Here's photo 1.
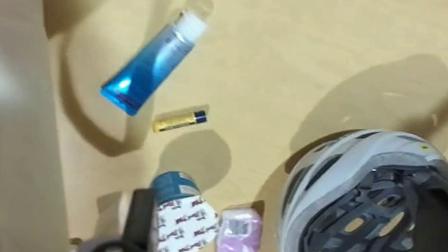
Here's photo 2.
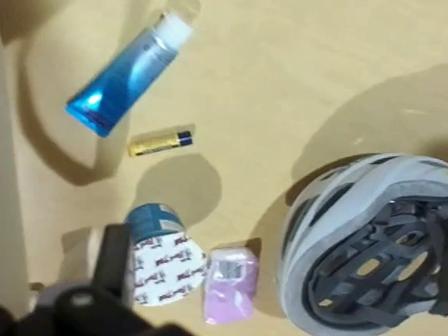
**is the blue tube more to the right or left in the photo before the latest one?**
left

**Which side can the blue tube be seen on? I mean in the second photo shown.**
left

